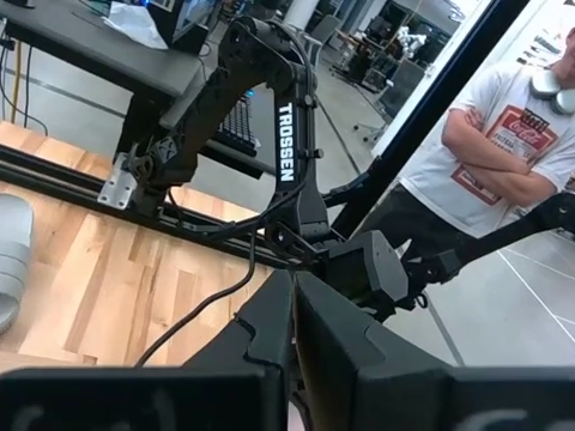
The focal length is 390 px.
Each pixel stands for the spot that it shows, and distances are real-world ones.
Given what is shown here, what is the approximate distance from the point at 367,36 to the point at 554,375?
5.527 meters

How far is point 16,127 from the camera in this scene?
723 millimetres

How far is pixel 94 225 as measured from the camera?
636 mm

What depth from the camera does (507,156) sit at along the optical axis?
1.289 metres

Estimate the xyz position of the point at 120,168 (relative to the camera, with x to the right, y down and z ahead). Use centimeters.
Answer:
(-33.6, -9.5, 75.5)

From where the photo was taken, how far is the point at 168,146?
62.0 centimetres

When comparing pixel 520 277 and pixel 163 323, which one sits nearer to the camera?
pixel 163 323

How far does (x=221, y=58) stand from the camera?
510mm

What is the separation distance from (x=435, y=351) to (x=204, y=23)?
84.60 inches

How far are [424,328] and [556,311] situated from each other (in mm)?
2021

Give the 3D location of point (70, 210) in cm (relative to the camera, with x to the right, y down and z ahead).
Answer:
(-37.2, -0.9, 63.3)

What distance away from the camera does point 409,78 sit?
4.926m

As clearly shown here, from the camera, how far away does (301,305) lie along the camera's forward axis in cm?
8.8

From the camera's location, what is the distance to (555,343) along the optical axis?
125.34 inches

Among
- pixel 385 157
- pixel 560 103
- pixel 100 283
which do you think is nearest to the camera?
pixel 100 283

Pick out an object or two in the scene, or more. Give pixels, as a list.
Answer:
- person [504,132]

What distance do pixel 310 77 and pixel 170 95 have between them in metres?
0.530

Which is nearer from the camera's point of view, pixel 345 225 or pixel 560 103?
pixel 345 225
